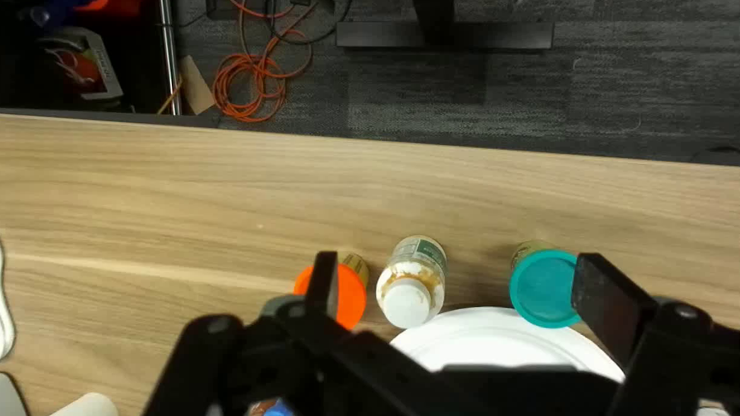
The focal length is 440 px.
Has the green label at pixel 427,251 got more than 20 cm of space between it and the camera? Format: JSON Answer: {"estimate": true}
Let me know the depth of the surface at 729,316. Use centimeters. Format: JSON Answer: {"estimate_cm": 30.9}
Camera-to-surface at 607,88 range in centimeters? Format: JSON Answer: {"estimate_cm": 126.0}
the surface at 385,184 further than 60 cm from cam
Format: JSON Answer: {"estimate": false}
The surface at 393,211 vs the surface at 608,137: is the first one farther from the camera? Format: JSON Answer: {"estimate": false}
